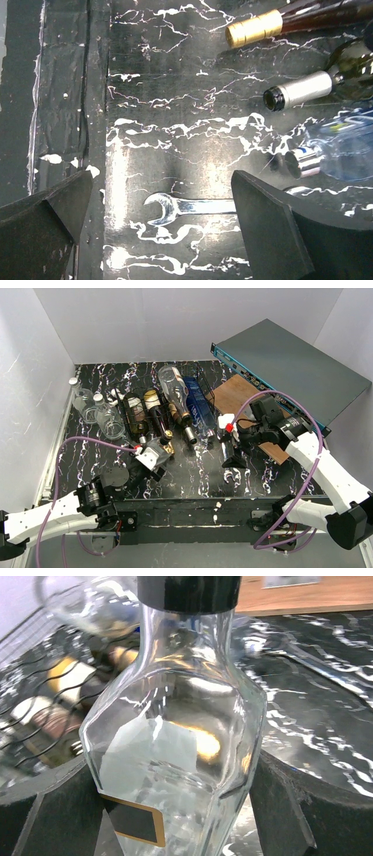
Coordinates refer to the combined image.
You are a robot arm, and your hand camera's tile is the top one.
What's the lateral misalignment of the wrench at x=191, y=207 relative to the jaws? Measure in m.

About 0.038 meters right, I think.

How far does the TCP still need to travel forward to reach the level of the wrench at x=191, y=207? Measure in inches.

2.6 inches or so.

